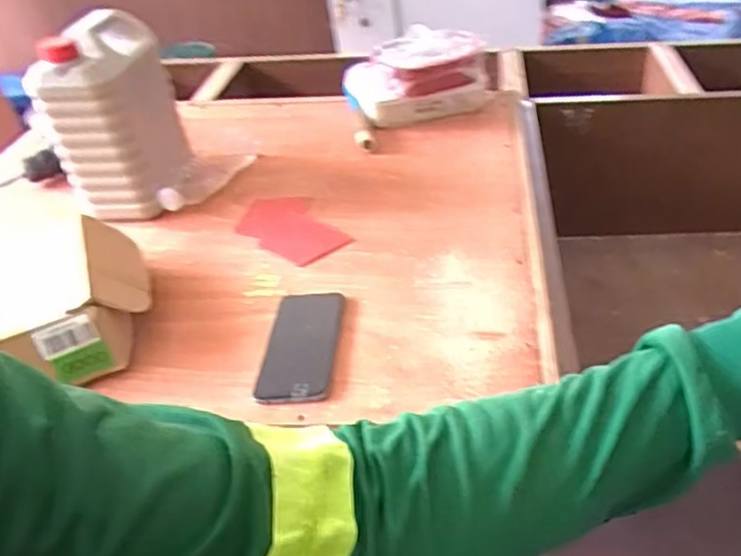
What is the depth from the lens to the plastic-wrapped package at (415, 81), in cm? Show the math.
Edge pixels: (343, 87), (485, 57)
Real size across the view ≈ 24.3 cm
Size in pixels = √((485 − 343)² + (87 − 57)²) = 145 px
Focal length ≈ 640 px
Depth = focal length × real size ÷ size in pixels = 640 × 24.3 ÷ 145 = 107.3 cm
